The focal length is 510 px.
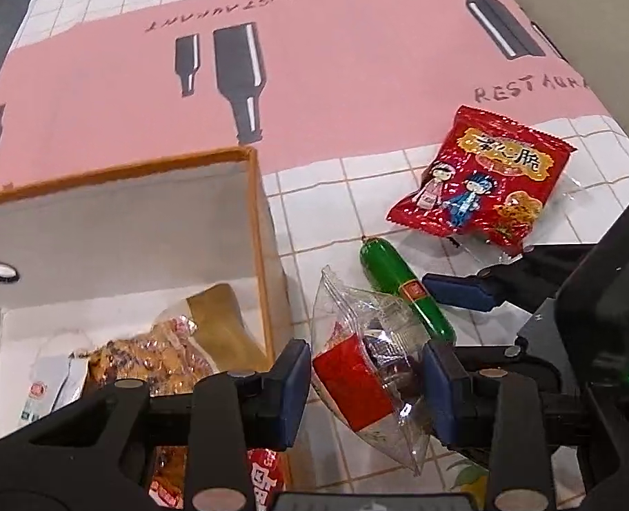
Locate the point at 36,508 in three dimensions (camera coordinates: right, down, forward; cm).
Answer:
(-3.8, 3.4, 5.5)

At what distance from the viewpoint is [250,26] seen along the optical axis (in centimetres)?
47.7

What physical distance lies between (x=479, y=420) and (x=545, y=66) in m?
0.415

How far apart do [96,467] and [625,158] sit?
1.367 ft

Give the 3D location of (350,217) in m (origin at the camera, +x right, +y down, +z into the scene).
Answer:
(0.024, -0.025, 0.346)

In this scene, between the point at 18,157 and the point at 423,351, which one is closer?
the point at 423,351

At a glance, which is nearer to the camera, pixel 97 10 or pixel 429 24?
pixel 429 24

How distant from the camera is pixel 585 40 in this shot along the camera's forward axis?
1.477 ft

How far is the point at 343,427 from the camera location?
27.3cm

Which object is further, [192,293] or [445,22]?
[445,22]

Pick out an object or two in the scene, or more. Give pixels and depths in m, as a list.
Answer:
- tablecloth [341, 60]: 0.438 m

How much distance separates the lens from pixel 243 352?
0.878 ft

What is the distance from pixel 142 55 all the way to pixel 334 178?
258 millimetres

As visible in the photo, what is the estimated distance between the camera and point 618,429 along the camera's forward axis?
7.0 cm

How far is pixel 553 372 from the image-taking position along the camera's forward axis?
17.5 centimetres

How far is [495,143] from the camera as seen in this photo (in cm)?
31.8

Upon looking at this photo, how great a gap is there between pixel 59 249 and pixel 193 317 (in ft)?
0.295

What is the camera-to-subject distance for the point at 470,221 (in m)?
0.286
